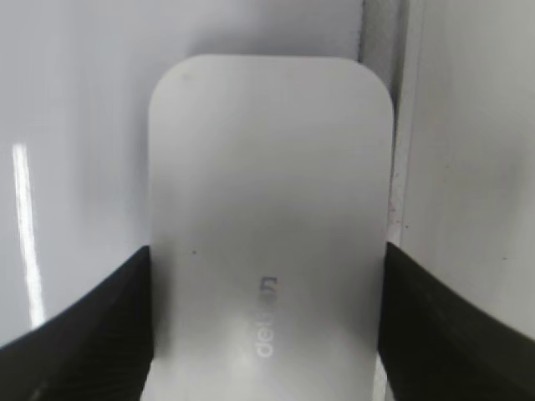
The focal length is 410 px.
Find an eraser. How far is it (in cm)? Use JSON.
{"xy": [269, 226], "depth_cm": 10.2}
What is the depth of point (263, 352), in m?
0.108
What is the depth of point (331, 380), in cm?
11.0
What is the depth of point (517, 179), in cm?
14.6
